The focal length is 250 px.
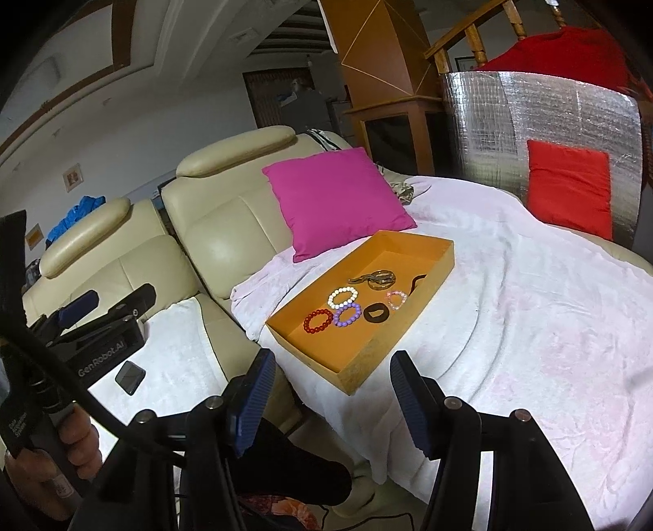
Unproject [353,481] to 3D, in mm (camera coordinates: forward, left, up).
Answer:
(467, -54, -459)

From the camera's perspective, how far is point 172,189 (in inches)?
29.87

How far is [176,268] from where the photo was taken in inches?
30.63

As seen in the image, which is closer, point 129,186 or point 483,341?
point 483,341

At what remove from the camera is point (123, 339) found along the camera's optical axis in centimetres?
10.8

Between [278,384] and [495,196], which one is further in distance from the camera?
[495,196]

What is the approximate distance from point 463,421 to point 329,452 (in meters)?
0.723

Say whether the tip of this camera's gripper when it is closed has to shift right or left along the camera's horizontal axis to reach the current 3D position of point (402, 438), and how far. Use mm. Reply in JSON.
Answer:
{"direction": "right", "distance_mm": 100}

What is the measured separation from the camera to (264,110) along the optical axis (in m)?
3.684

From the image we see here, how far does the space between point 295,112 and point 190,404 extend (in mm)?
4783

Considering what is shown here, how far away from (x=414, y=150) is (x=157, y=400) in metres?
1.307

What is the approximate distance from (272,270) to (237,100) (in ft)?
14.492

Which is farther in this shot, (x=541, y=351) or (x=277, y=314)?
(x=277, y=314)

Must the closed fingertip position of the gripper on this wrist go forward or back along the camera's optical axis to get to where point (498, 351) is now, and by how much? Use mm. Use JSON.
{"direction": "forward", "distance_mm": 183}

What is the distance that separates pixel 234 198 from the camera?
799mm

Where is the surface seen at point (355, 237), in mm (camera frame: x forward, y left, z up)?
(726, -74, 148)

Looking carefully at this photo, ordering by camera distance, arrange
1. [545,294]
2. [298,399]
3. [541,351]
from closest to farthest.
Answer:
[541,351] → [545,294] → [298,399]

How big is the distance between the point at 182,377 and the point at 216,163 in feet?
2.414

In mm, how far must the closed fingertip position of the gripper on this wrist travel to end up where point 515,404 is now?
290

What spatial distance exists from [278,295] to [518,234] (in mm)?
685

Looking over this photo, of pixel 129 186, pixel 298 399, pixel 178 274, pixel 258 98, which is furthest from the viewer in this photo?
pixel 258 98

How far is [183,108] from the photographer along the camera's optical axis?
2804 mm

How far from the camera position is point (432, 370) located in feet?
1.089

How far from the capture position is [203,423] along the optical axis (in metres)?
0.069

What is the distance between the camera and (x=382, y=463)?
33.8 cm

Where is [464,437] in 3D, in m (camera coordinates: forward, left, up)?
(0.061, -0.042, -0.047)

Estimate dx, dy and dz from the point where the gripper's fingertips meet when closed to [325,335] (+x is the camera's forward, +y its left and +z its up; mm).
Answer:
(324, 9, -51)
